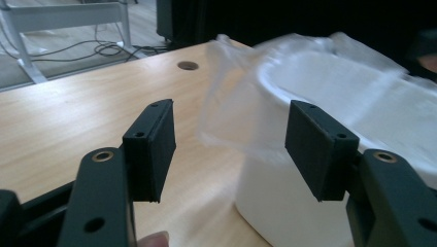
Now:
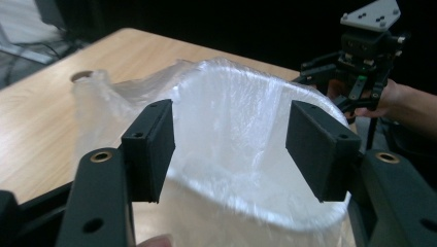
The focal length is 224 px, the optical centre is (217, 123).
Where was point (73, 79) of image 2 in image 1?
[180, 66]
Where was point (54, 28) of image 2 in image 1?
[163, 39]
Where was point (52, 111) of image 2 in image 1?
[160, 82]
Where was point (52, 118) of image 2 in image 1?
[158, 87]
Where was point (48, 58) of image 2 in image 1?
hidden
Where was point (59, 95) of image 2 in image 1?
[167, 73]
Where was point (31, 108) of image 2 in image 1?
[146, 77]
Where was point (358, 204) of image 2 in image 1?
on the gripper
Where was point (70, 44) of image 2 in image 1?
hidden
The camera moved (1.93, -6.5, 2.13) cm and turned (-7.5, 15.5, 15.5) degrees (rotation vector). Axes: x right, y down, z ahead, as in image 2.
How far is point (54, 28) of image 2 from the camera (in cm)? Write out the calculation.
Match in image 1: (163, 39)
Lens distortion: small
With the camera's turn undone = (163, 39) rotated by (7.5, -15.5, -15.5) degrees = (57, 21)
Parallax in y = 21 - 28 = -7 px, too small to triangulate
Depth by eye ≈ 180.8 cm
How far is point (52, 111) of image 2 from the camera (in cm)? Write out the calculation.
Match in image 1: (160, 82)
Lens distortion: small
With the camera's turn undone = (160, 82) rotated by (7.5, -15.5, -15.5) degrees = (71, 72)
Parallax in y = 72 - 111 = -39 px
Pixels from centre = 72 - 123 = -51 px
Depth = (focal length · move down - pixels from centre · move ahead) / parallax = (224 · (-6.5) - (-51) · 2.13) / (-39) = (-1456 - (-108.63)) / (-39) = -1347.37 / (-39) = 34.5 cm
